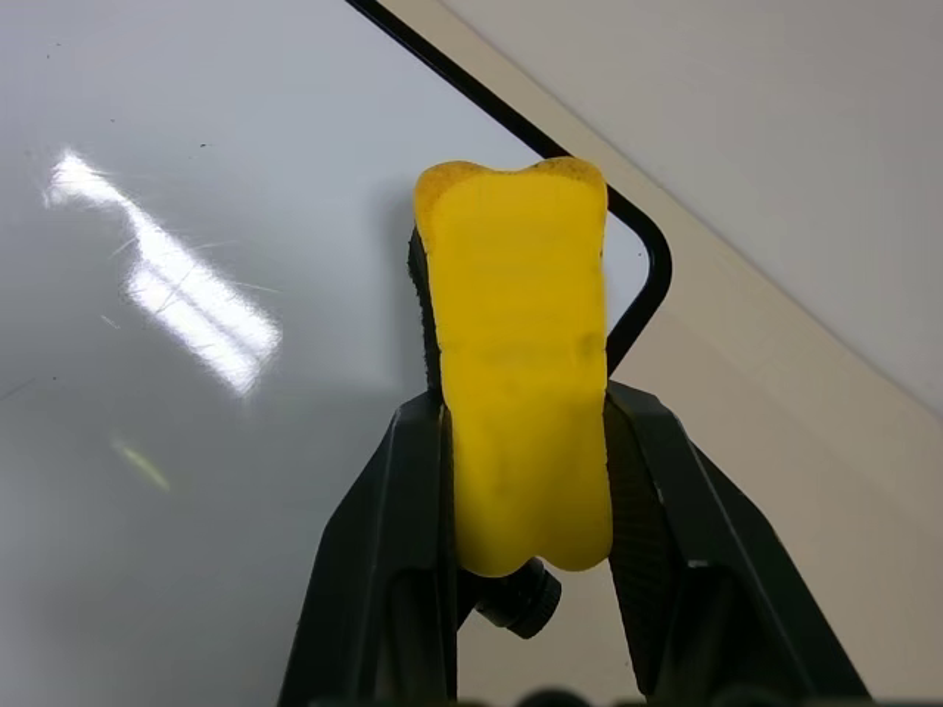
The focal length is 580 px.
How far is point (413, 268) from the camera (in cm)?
11.4
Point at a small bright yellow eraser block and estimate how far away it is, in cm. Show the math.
Location: (512, 239)
Edges: (509, 173), (525, 560)
Apparent size = sqrt((525 - 509)^2 + (560 - 173)^2) = 387 px
True size: about 6.2 cm
Distance = focal length * true size / apparent size = 580 * 6.2 / 387 = 9.3 cm
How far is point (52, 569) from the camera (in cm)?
9.2
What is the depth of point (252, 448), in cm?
10.1
